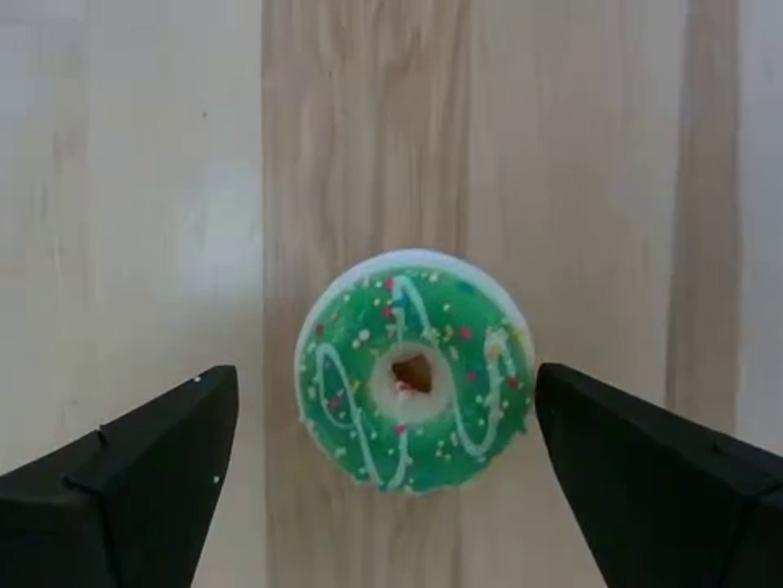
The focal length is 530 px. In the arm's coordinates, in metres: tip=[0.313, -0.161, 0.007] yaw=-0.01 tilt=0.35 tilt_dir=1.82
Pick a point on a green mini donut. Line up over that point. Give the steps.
Green mini donut: at (413, 348)
Going straight down, the gripper lands at: (392, 391)
Offset right in the picture ≈ 0.004 m
Offset up in the picture ≈ 0.009 m
Picture right, in the arm's axes = (cos(yaw), sin(yaw)) = (cos(-0.01), sin(-0.01)) = (1.000, -0.010)
Picture up, in the arm's axes = (-sin(yaw), cos(yaw)) = (0.010, 1.000)
Move = offset right × picture right + offset up × picture up = 0.004 × (1.000, -0.010) + 0.009 × (0.010, 1.000) = (0.004, 0.009) m
Target = tip + move = (0.313, -0.161) + (0.004, 0.009) = (0.317, -0.152) m
Length of the move = √(0.004² + 0.009²) = 0.010 m
Already lined up (within 0.02 m)? 0.010 < 0.02, so yes
